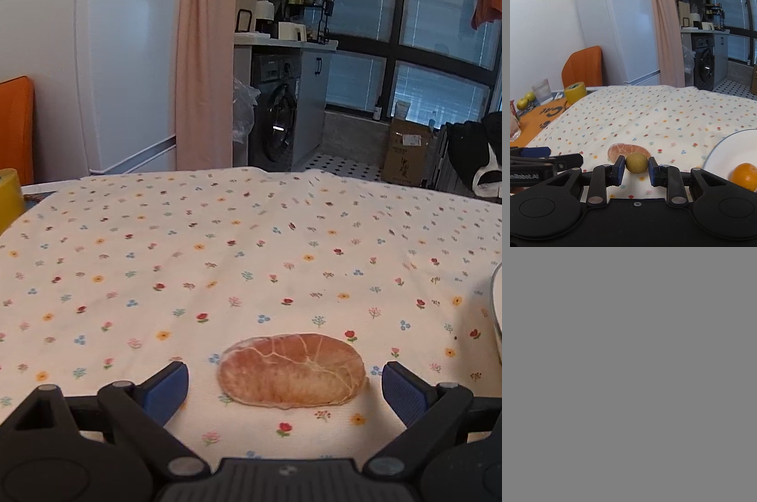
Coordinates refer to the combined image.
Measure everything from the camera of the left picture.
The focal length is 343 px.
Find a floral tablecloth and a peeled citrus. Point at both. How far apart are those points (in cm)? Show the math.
Floral tablecloth: pixel (244, 254), depth ≈ 24.1 cm
Peeled citrus: pixel (293, 370), depth ≈ 16.1 cm
Difference across the image ≈ 7.1 cm
Depth difference = 24.1 − 16.1 = 8.0 cm
Total distance = √(difference across the image² + depth difference²) = √(7.1² + 8.0²) = 10.7 cm
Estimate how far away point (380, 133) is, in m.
2.33
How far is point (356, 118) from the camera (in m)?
2.36
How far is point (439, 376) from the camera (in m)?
0.18
